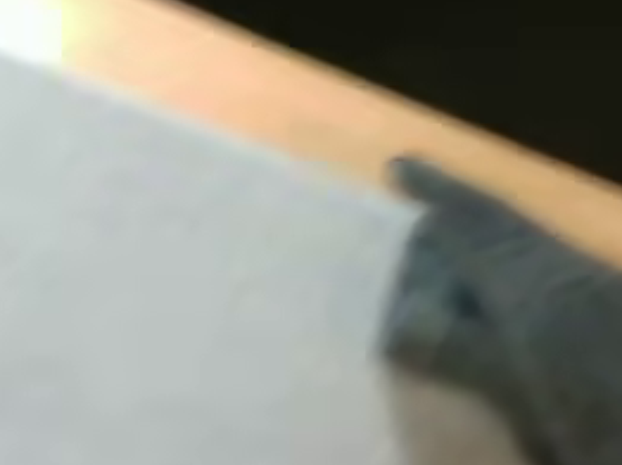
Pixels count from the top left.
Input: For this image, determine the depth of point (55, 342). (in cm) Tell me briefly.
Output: Point (55, 342) is at a depth of 51.7 cm.
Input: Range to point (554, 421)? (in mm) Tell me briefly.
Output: From the viewpoint of this photo, point (554, 421) is 503 mm away.
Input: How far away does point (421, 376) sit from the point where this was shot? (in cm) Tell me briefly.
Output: Point (421, 376) has a depth from the camera of 53.8 cm.
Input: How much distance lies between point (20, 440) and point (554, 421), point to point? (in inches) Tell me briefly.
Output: Going straight from point (20, 440) to point (554, 421) covers 7.3 in.
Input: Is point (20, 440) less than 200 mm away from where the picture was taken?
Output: no
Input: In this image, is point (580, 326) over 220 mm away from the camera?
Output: yes
